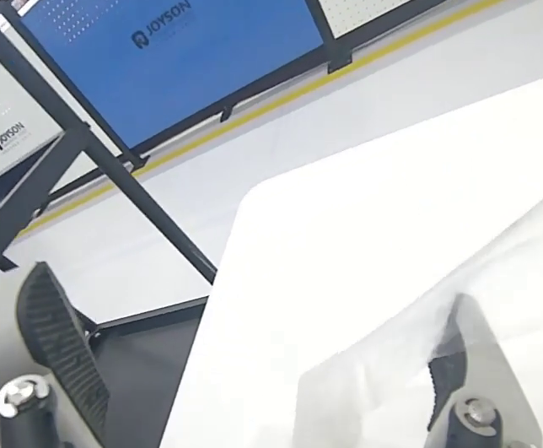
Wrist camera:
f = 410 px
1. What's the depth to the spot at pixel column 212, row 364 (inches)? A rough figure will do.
roughly 12 inches
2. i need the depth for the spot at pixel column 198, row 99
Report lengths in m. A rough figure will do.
roughly 2.50 meters
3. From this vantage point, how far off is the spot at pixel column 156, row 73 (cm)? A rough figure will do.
roughly 239 centimeters
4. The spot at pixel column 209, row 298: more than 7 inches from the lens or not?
yes
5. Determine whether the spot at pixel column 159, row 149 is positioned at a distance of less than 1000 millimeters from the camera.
no
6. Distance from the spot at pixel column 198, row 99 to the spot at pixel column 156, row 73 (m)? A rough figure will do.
roughly 0.28 meters
